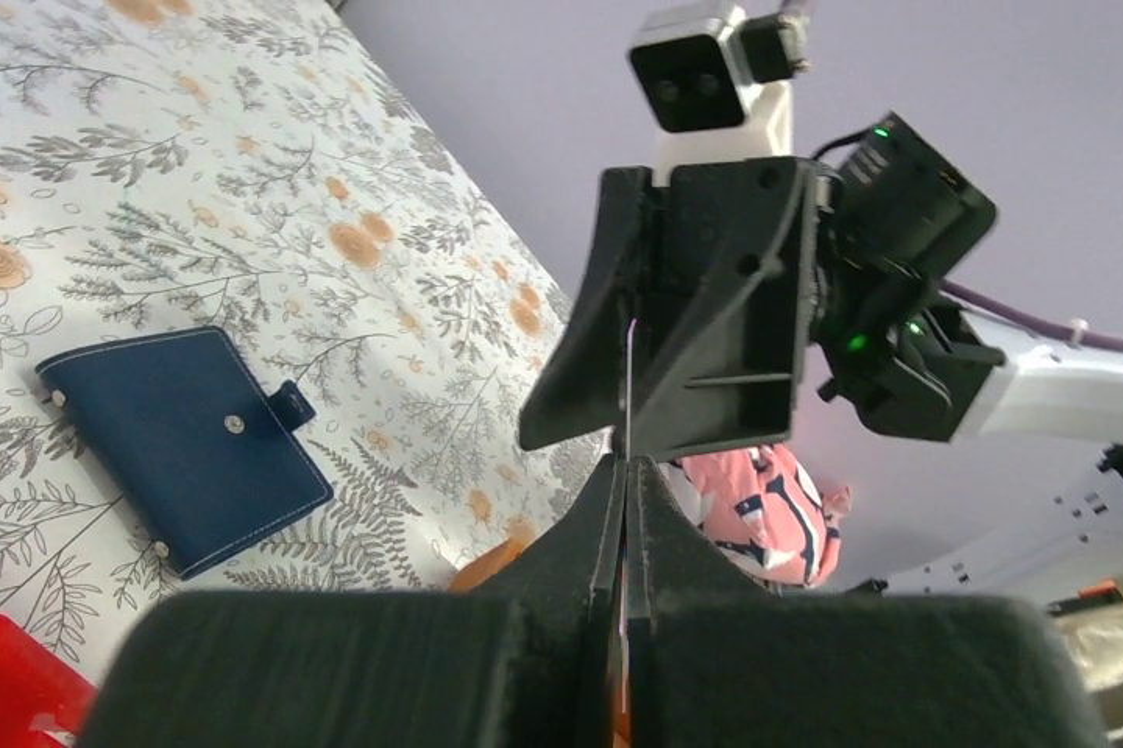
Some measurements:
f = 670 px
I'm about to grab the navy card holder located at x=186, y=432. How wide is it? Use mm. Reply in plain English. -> From the image, the width of the navy card holder located at x=186, y=432 is estimated at 76 mm.
